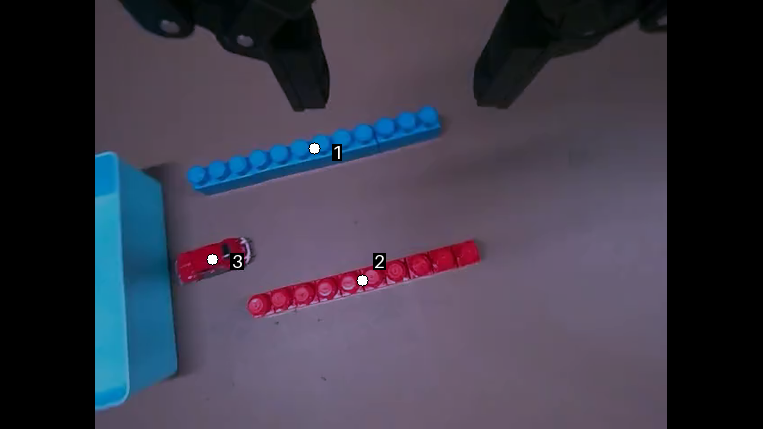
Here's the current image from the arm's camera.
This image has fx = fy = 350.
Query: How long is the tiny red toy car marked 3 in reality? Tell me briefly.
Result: Judging from the image, the tiny red toy car marked 3 is about 107 millimetres long.
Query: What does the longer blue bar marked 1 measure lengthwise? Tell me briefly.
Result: Tip to tip, the longer blue bar marked 1 measures about 383 millimetres.
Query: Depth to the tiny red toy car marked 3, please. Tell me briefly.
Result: The range from the camera to the tiny red toy car marked 3 is 492 millimetres.
